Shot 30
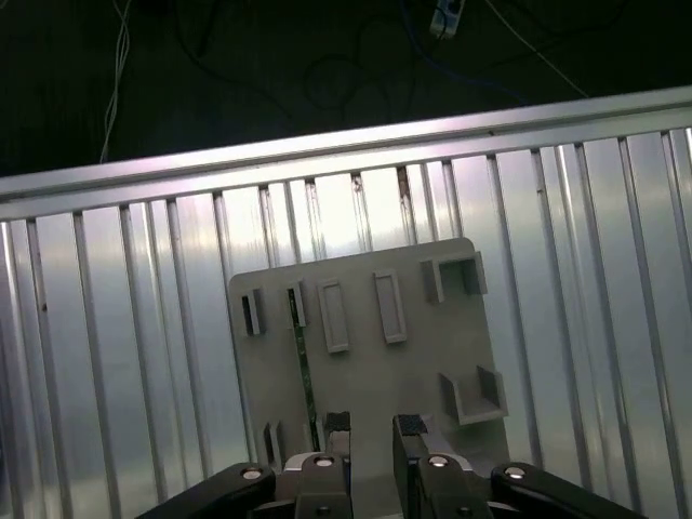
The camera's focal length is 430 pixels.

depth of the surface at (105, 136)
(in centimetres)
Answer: 115
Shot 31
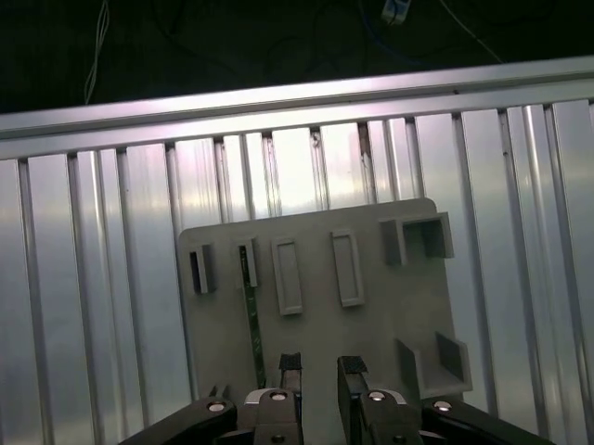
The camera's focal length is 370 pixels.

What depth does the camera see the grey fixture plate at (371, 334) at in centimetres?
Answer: 29
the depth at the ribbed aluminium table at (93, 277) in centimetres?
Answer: 29
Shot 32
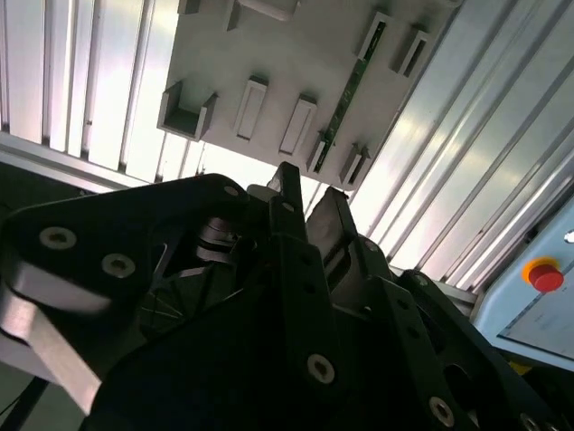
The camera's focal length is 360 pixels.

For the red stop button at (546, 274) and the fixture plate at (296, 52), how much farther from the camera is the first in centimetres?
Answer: 6
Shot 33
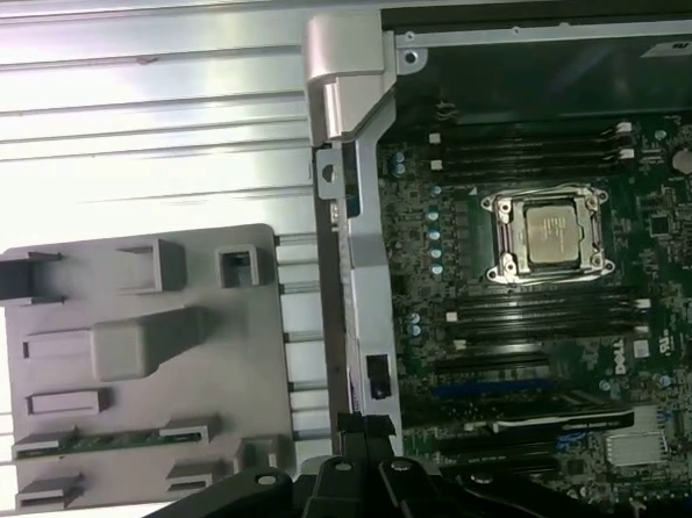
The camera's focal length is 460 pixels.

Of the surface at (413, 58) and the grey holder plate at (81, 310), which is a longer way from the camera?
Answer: grey holder plate at (81, 310)
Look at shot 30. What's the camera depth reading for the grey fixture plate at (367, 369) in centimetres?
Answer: 35
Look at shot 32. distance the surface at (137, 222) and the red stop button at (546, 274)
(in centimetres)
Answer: 42
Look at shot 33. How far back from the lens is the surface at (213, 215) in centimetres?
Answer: 37
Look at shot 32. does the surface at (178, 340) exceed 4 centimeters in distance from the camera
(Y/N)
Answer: Y
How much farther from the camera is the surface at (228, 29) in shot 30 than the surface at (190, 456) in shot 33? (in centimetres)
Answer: 82
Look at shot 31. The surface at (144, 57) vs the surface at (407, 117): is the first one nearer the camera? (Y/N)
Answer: N
